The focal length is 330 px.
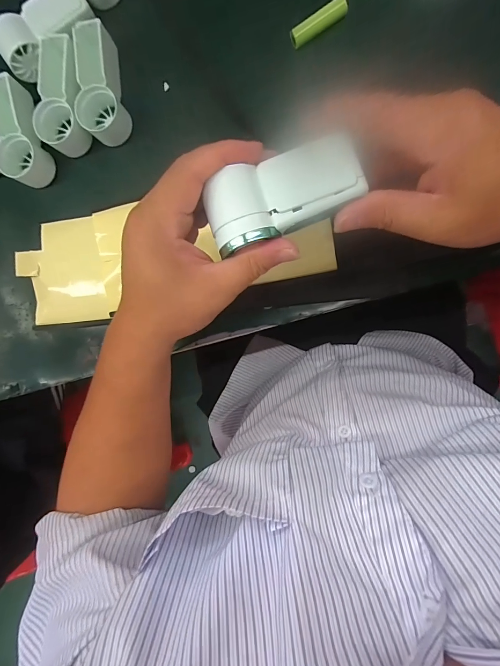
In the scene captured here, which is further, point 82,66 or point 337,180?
point 82,66

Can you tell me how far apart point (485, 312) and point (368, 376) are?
0.826m

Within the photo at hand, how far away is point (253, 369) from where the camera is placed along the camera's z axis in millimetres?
462

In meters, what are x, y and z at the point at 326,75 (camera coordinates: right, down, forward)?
(0.071, -0.240, 0.307)

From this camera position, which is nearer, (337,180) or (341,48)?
(337,180)

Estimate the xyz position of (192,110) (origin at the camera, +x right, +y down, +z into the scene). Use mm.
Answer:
(-55, -215, 319)

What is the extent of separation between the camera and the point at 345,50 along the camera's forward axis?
0.985ft

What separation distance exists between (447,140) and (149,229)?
0.159 m

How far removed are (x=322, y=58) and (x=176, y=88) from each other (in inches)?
5.45

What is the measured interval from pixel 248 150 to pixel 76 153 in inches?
9.36

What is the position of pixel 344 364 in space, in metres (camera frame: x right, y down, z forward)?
(0.099, 0.033, 0.348)

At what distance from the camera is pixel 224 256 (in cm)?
20.0

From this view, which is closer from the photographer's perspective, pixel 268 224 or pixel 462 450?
pixel 268 224

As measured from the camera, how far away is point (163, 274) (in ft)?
0.623

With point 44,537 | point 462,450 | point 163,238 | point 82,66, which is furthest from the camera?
point 82,66

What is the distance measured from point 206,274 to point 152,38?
0.912 ft

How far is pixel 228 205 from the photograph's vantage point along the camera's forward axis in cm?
18.8

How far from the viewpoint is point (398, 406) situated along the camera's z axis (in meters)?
0.284

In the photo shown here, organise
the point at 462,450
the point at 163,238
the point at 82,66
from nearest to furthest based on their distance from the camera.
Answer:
the point at 163,238, the point at 462,450, the point at 82,66

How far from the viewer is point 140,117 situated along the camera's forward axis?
32.4 cm

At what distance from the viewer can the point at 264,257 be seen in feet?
0.659

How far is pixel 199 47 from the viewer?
30.3cm

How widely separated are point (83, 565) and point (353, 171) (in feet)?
1.038
